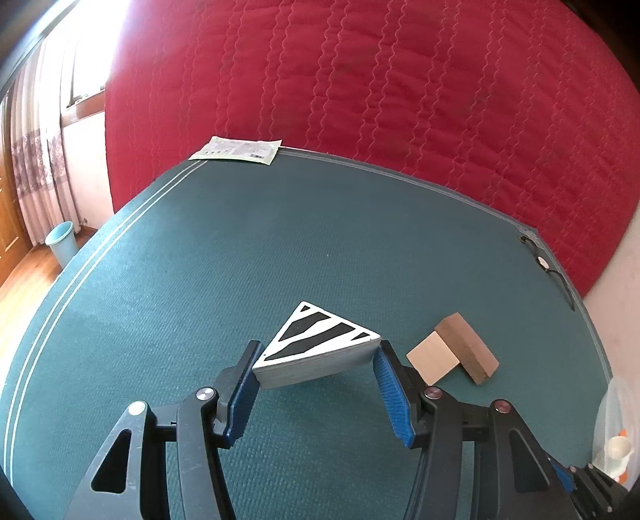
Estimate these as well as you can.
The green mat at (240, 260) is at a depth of 20.3 cm.
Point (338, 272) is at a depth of 21.2 cm.
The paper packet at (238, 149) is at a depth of 36.8 cm.
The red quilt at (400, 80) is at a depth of 32.1 cm.
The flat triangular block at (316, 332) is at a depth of 10.6 cm.
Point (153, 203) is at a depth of 24.3 cm.
